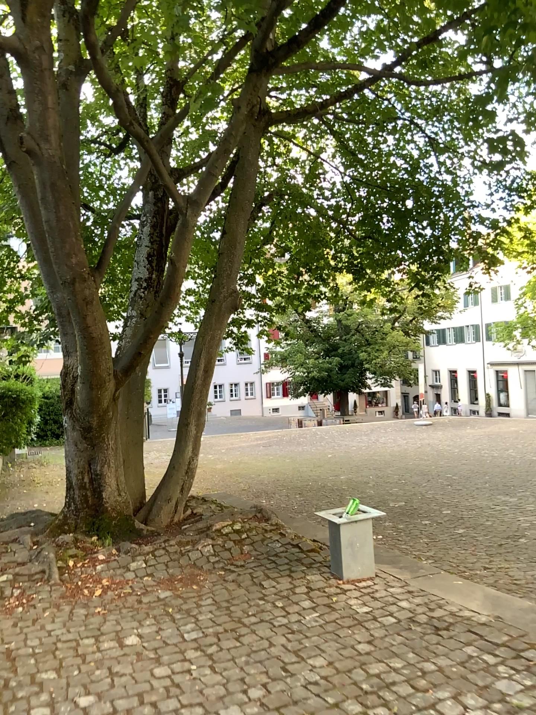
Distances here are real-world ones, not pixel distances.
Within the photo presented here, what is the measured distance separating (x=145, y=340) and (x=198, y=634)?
84.6 inches

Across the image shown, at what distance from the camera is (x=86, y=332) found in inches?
175

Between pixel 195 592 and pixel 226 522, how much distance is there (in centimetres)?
130

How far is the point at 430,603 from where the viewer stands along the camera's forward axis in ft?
11.0

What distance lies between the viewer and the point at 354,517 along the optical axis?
13.0 feet

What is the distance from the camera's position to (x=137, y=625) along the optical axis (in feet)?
10.6

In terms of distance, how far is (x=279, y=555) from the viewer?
4.24 metres

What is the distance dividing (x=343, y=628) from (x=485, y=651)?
69cm

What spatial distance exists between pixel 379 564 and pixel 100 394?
2467 millimetres

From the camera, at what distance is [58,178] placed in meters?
3.82

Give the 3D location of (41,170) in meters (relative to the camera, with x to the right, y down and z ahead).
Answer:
(-1.49, -1.19, 3.94)

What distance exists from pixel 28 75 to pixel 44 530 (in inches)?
133

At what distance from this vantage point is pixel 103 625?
323 centimetres

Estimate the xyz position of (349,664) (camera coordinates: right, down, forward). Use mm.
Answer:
(372, 1425, 2693)

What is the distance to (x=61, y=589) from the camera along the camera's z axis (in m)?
3.76

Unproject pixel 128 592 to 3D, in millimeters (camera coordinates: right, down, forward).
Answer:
(-865, 1515, 3721)

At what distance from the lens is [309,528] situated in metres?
4.86

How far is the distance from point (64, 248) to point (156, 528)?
2350 millimetres
